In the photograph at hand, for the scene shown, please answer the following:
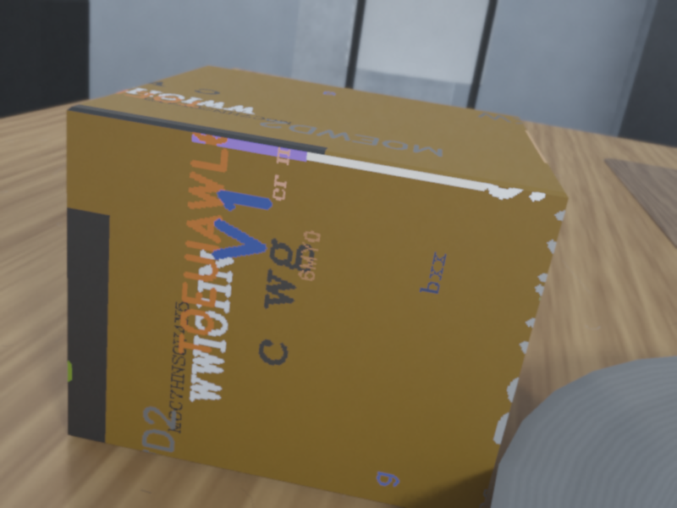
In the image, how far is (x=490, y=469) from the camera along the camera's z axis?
0.162 meters

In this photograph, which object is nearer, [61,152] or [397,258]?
[397,258]

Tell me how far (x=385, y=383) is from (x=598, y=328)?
16.0 centimetres

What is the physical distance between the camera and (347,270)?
0.150 meters

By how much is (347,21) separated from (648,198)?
2031 mm

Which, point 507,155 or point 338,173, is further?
point 507,155

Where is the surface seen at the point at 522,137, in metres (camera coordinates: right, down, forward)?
(0.050, -0.032, 0.189)

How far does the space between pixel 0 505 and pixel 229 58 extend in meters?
3.287

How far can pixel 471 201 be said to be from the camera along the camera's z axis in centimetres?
14.0

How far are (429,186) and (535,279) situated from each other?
30 millimetres

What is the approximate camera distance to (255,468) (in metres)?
0.172

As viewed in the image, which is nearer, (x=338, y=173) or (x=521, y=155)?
(x=338, y=173)

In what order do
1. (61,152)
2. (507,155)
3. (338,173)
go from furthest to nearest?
(61,152) > (507,155) > (338,173)

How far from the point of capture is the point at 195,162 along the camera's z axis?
146mm

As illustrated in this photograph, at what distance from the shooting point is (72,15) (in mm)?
1694

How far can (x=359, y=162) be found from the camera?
14.1cm

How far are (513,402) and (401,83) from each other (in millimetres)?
2279

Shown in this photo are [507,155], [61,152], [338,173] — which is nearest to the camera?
[338,173]

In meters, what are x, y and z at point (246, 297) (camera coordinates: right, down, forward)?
(-0.021, 0.010, 0.156)

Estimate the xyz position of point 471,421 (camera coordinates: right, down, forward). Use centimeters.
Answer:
(3.1, 3.8, 15.9)

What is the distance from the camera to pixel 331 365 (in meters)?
0.159

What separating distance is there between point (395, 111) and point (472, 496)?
106 millimetres

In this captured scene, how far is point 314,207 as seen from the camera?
14.6 cm
